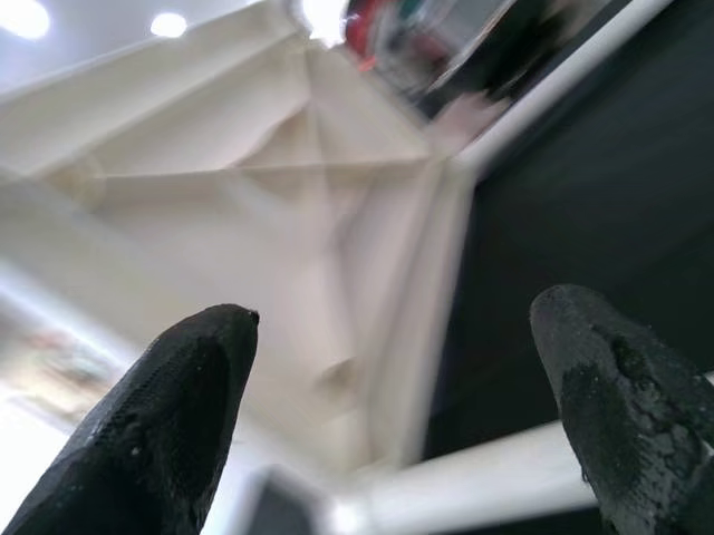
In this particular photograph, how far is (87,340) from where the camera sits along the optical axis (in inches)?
8.43

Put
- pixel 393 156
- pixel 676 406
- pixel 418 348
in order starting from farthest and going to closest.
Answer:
pixel 393 156 → pixel 418 348 → pixel 676 406

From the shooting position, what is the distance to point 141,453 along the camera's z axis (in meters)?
0.06

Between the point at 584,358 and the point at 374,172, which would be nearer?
the point at 584,358

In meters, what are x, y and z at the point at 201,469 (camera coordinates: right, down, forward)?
(-0.025, 0.033, 0.072)

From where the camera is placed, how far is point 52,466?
0.06 metres

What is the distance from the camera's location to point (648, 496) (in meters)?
0.06

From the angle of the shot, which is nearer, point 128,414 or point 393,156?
point 128,414

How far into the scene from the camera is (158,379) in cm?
6.7

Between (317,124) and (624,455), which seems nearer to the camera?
(624,455)

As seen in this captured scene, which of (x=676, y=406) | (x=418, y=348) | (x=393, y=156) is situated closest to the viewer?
(x=676, y=406)

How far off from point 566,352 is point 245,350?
0.203 feet

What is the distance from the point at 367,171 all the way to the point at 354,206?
0.229ft

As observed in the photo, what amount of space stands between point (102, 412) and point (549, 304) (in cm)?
8.1

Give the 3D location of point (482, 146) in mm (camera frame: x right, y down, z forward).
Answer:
(161, -148, 567)

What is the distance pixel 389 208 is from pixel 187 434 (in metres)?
0.39

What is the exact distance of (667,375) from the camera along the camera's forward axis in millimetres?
64

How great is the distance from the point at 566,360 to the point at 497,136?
52.5 cm

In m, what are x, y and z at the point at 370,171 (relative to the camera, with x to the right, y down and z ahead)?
(0.017, -0.095, 0.462)

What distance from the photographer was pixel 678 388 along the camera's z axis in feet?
0.20

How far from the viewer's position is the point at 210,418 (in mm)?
74

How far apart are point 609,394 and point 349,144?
425mm

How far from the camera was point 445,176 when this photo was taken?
575 millimetres
